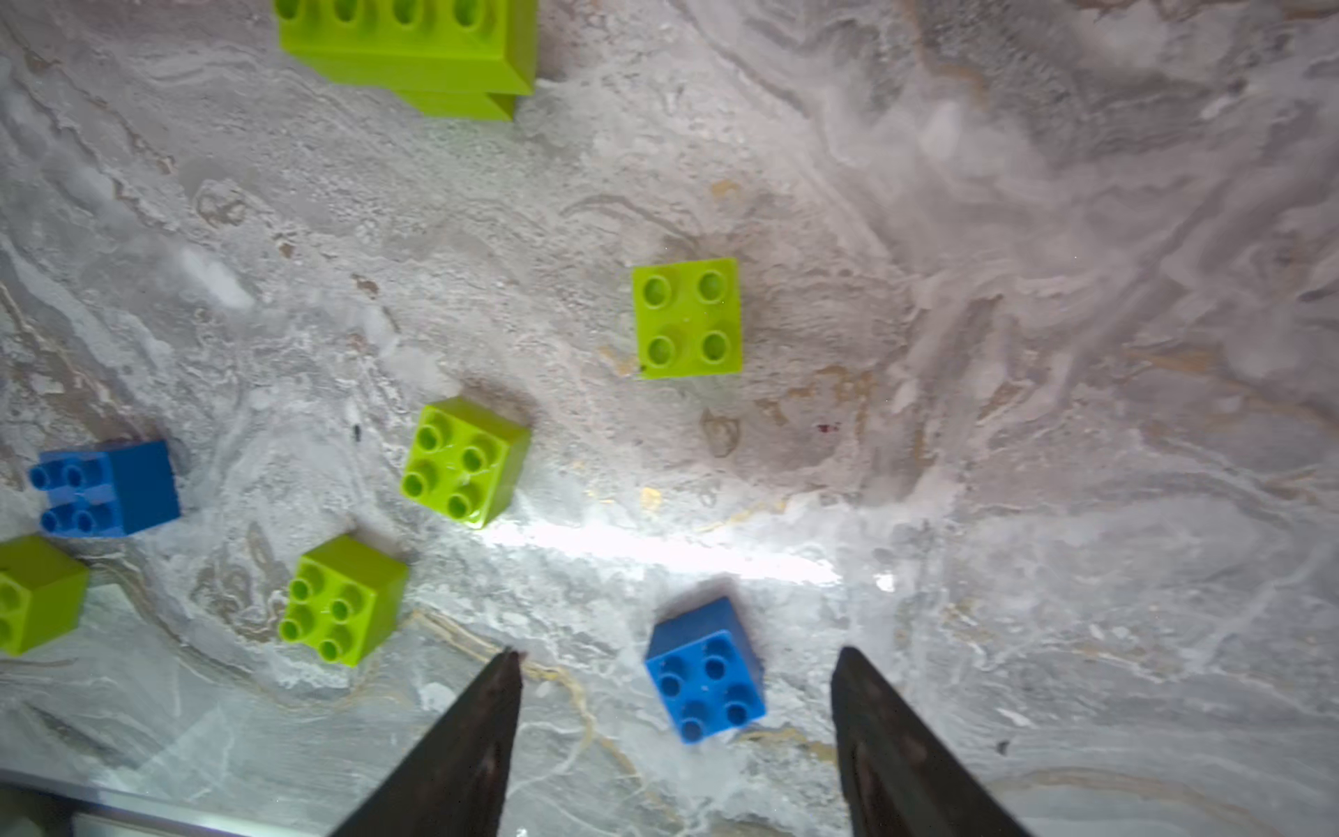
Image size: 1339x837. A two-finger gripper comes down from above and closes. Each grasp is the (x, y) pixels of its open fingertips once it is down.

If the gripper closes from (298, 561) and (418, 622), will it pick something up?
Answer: Yes

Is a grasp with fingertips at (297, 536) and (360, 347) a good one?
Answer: No

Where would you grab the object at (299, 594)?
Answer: [[324, 669], [394, 504]]

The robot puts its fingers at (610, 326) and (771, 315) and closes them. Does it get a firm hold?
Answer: Yes

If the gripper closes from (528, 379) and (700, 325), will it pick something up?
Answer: No

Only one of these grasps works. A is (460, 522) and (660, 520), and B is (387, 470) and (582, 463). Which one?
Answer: B

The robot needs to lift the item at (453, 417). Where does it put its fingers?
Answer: [[408, 424], [543, 489]]

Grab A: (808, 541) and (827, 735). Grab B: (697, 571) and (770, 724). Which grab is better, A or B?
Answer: B

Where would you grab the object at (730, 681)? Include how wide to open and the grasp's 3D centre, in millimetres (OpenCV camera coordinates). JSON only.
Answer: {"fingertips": [[640, 685], [777, 632]], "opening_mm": 55, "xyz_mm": [14, 85, 170]}

